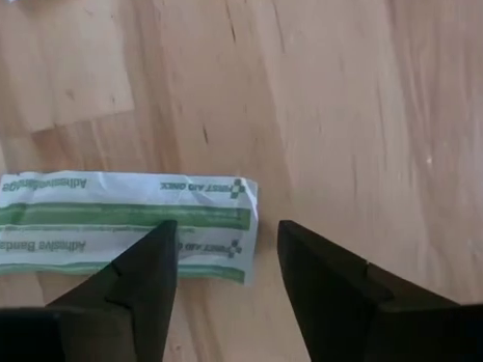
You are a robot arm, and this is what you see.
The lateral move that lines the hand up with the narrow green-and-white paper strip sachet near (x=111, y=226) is 1.5 inches left.
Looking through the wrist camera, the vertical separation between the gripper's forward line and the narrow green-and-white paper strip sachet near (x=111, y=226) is 0.1 inches up.
